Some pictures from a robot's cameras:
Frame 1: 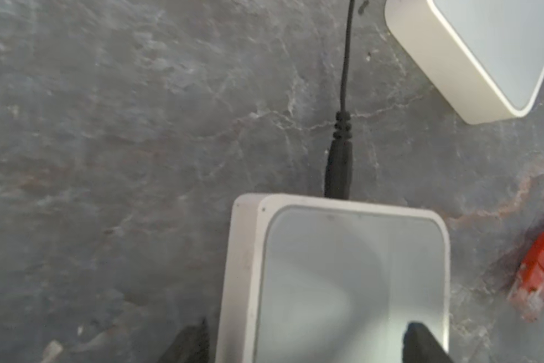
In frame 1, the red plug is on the right.
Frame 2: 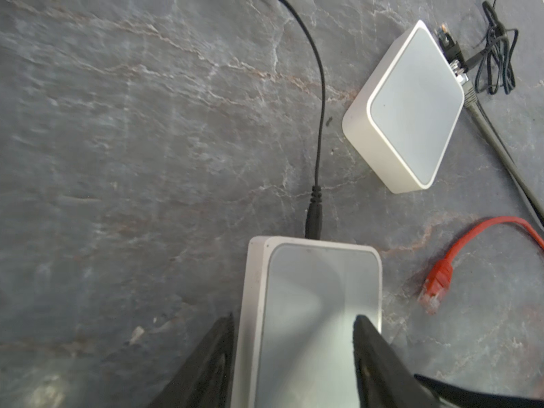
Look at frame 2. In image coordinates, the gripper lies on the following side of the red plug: left.
